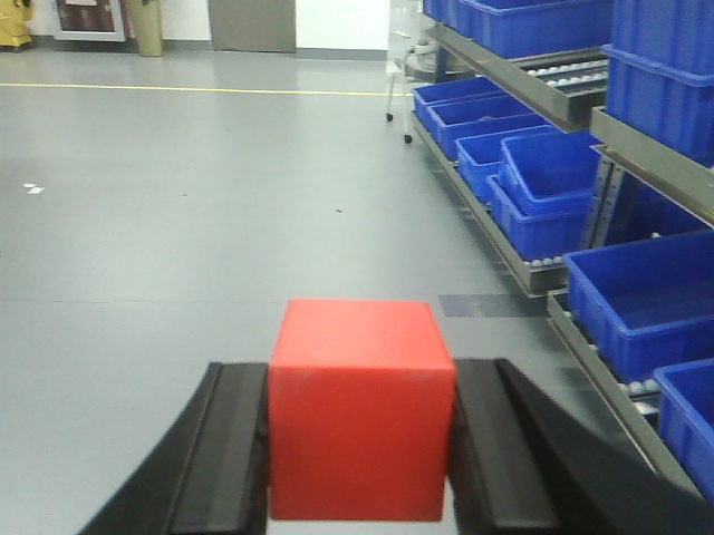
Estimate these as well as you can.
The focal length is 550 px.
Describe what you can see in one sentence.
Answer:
My dark gripper fingers are on either side of a red block, above a smooth grey floor with metal racks of blue bins along the right and a white wall at the far end.
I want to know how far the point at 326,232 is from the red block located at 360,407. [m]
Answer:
2.12
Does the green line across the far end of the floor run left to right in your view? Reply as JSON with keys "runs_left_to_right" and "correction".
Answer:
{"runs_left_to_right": true, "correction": "The line is yellow, not green."}
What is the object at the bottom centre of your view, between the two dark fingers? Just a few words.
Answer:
A red block
